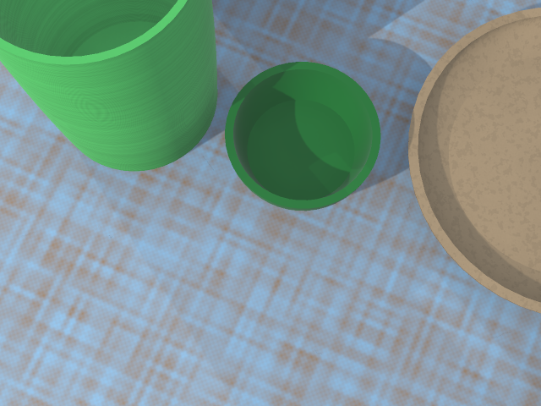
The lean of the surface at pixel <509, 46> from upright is 69°.
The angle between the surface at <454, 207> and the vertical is 73°.
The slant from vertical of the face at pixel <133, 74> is 0°.
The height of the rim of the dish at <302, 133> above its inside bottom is 21 millimeters.
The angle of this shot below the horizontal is 75°.
